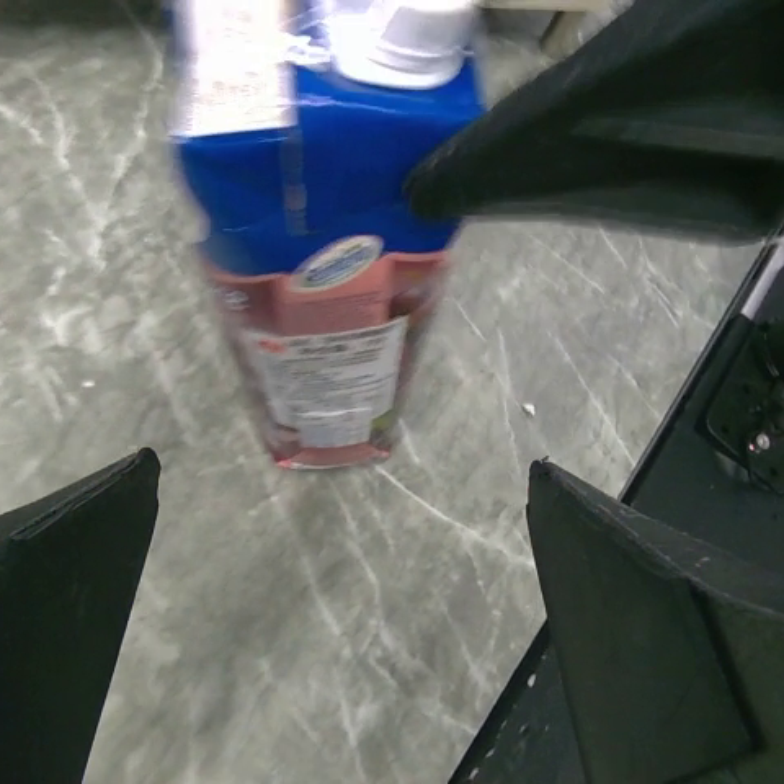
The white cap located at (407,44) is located 0.091 m from the end effector's fingertips.
